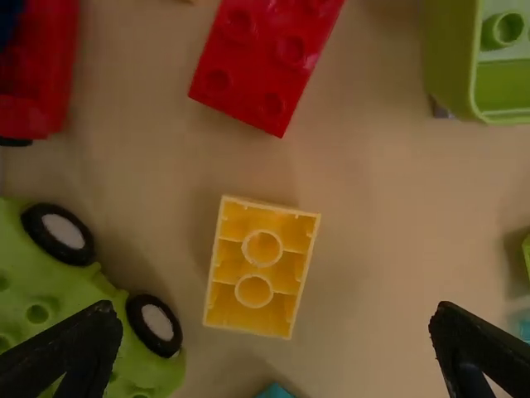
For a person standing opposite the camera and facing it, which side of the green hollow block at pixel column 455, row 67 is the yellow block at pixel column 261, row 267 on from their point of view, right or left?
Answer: right
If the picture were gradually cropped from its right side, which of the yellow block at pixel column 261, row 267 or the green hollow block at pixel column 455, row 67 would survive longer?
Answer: the yellow block
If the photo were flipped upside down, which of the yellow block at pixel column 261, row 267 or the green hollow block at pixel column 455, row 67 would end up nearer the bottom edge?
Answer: the green hollow block
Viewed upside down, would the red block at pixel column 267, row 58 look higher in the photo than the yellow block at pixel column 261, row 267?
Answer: no
